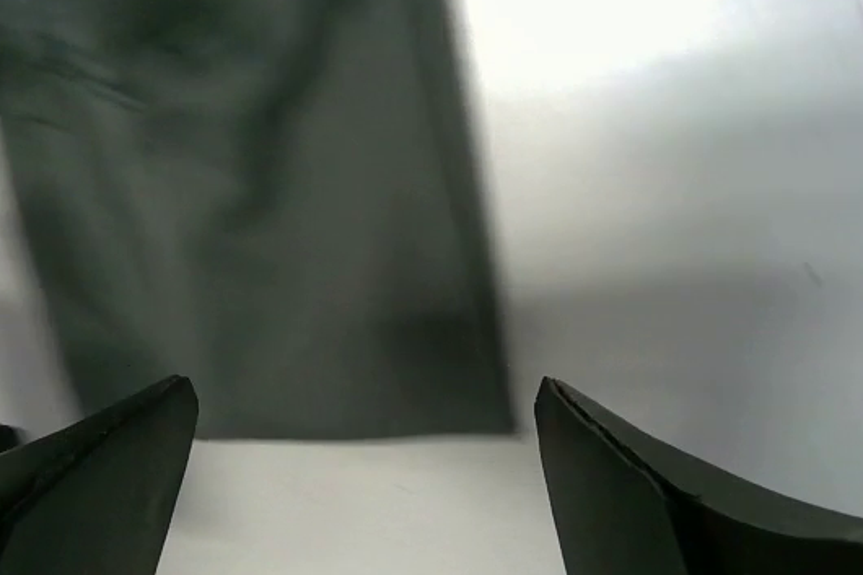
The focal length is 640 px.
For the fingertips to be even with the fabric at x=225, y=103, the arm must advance 0.123 m.
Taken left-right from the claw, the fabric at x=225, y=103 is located 0.054 m left.
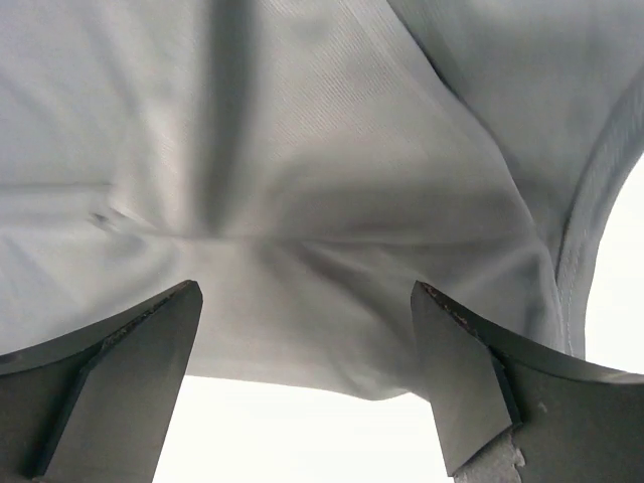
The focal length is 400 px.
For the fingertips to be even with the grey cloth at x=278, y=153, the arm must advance 0.052 m.
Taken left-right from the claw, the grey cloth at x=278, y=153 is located 0.012 m left.
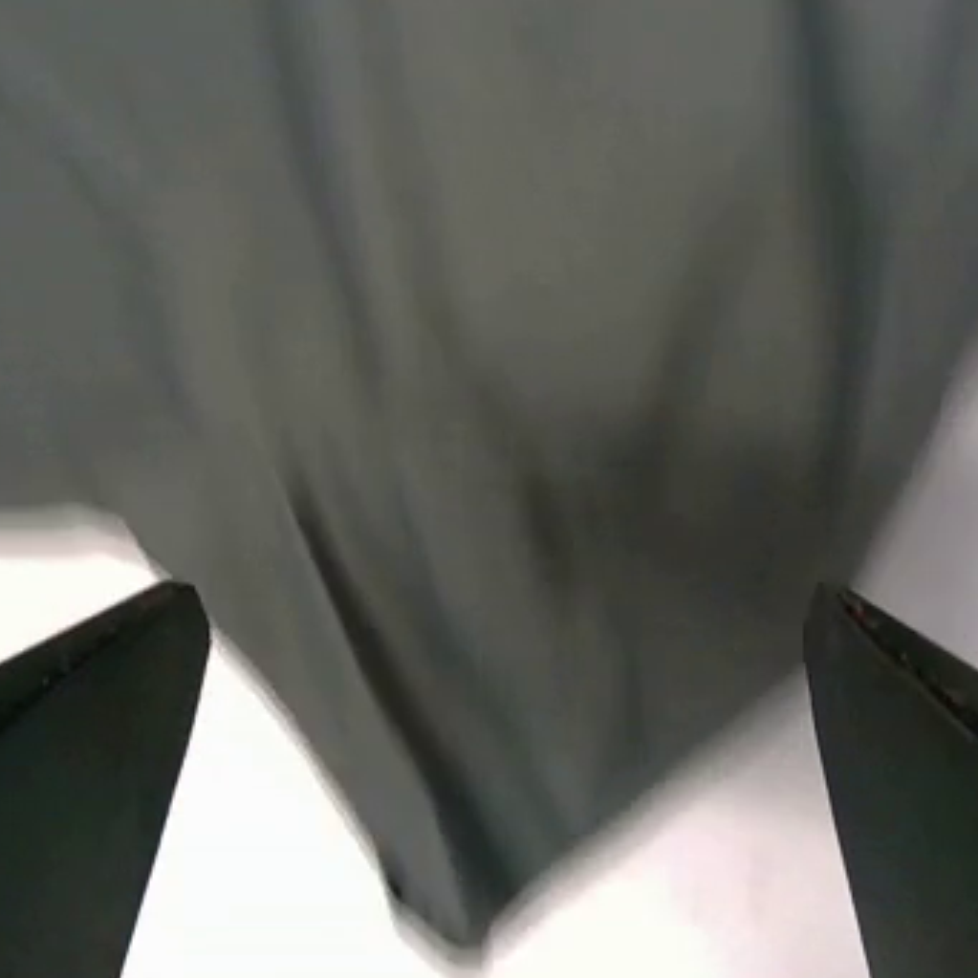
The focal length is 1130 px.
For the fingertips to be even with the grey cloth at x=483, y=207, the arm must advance 0.105 m.
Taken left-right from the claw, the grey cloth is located 0.008 m left.
